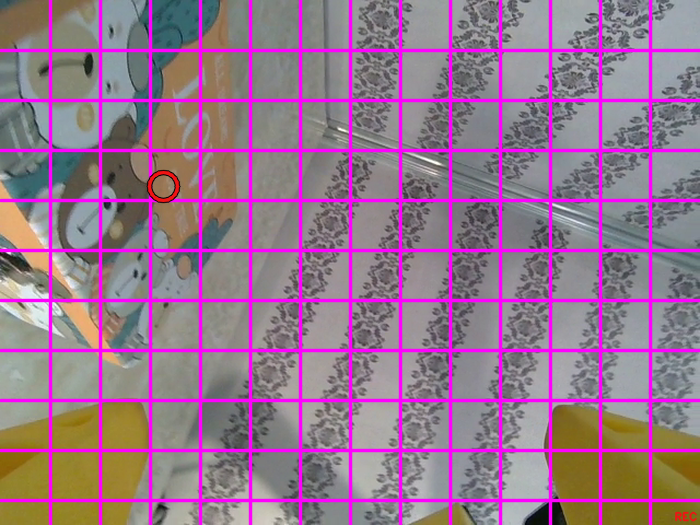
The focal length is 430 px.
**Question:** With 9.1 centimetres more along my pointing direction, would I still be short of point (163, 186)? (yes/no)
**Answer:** Yes

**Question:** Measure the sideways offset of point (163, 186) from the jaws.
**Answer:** 8.4 centimetres left, roughly.

